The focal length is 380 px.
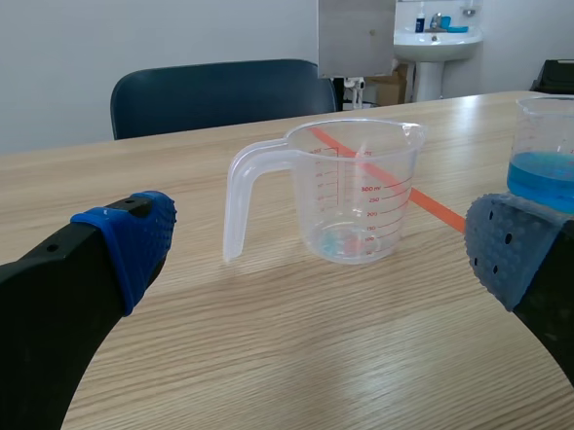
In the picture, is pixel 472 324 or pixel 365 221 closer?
pixel 472 324

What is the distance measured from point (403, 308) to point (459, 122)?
46.8 centimetres

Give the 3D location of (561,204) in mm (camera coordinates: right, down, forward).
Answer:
(236, -9, 327)

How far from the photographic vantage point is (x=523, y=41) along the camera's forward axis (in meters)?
2.280

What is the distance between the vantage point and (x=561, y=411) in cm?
17.4

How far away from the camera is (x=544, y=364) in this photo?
196mm

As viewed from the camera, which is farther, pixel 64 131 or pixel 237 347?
pixel 64 131

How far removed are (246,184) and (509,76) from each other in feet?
8.838

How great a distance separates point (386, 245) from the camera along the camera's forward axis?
0.274 meters

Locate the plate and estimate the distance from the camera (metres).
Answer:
(357,23), 0.222 metres

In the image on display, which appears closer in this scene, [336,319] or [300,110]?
[336,319]

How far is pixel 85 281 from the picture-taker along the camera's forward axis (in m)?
0.079

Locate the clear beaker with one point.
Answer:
(345,194)

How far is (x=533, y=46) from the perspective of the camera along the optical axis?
228.9 cm

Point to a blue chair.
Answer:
(221,96)

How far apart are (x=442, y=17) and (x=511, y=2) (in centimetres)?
36.7

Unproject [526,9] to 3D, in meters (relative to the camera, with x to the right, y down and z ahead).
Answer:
(1.385, -1.194, 2.203)

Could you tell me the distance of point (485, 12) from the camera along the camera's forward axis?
2.239 metres

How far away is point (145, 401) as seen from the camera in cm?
18.3

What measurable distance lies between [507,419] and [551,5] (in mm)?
2775
